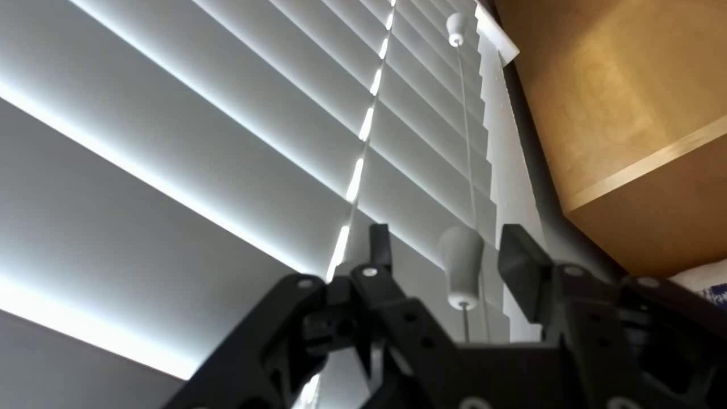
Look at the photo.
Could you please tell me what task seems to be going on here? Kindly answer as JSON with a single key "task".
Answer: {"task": "reaching for the pull cord of the window blinds"}
I need the actual distance from point (x=187, y=126) to point (x=392, y=382), not the on-screen one.
Answer: 10.3 centimetres.
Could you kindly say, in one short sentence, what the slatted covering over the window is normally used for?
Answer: It is normally used to control light and give privacy at a window.
Which has the larger depth value, point (x=272, y=389) or point (x=230, y=278)?
Answer: Point (x=230, y=278).
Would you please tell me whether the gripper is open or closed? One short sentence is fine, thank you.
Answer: The gripper is open.
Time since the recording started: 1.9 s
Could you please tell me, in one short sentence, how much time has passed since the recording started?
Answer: 1.9 s have passed since the recording started.
